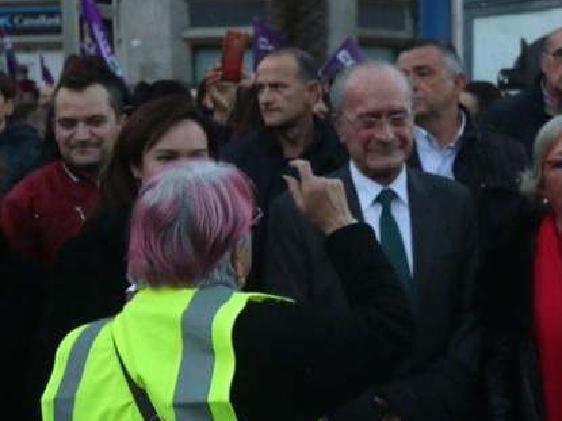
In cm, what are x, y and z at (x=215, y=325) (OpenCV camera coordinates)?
(-13, 23, 236)

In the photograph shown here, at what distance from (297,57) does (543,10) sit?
2900 mm

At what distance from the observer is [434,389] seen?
3267mm

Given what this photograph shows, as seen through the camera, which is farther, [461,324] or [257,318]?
[461,324]

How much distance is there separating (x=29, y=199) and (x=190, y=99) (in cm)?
75

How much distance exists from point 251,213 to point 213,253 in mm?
146

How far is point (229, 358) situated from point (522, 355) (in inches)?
50.7

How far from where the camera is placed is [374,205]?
3.56 meters

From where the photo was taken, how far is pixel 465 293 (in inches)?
137

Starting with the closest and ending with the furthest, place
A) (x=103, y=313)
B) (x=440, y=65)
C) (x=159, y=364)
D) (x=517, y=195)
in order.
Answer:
1. (x=159, y=364)
2. (x=103, y=313)
3. (x=517, y=195)
4. (x=440, y=65)

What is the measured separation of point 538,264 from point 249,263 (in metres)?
0.93

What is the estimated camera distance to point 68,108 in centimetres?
414

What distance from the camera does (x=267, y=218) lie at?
3625 mm

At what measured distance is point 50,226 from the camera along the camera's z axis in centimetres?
400

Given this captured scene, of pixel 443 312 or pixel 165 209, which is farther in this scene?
pixel 443 312

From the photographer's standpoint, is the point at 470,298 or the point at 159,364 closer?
the point at 159,364

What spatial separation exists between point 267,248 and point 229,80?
4.17 meters

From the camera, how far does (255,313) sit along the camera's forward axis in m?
2.39

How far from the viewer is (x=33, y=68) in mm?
30447

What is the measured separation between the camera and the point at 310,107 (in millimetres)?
4566

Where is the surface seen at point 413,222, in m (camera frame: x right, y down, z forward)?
(0.40, 0.04, 3.51)

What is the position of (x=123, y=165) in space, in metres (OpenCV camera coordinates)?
(-0.46, -0.13, 3.54)

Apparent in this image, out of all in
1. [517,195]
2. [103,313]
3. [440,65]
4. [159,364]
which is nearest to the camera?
[159,364]
